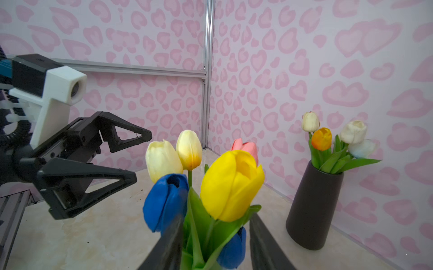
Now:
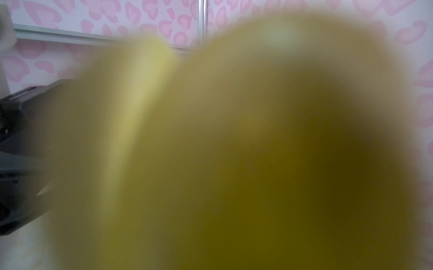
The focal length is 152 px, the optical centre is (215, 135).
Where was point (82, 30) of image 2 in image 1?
[106, 60]
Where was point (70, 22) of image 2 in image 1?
[97, 54]
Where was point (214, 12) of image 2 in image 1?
[218, 42]
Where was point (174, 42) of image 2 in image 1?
[183, 67]
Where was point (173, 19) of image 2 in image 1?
[183, 48]
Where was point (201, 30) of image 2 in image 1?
[207, 56]
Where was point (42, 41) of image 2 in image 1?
hidden
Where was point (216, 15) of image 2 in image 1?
[220, 45]
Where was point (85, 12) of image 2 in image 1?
[110, 46]
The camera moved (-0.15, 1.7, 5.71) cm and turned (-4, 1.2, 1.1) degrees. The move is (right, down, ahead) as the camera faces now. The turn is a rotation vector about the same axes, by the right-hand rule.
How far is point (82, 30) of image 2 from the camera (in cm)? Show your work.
In image 1: (106, 60)
Lens distortion: small, but non-square pixels can throw off triangulation
Estimated depth ≈ 46.7 cm
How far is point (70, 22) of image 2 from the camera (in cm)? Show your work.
In image 1: (97, 54)
Lens distortion: small, but non-square pixels can throw off triangulation
Estimated depth ≈ 44.7 cm
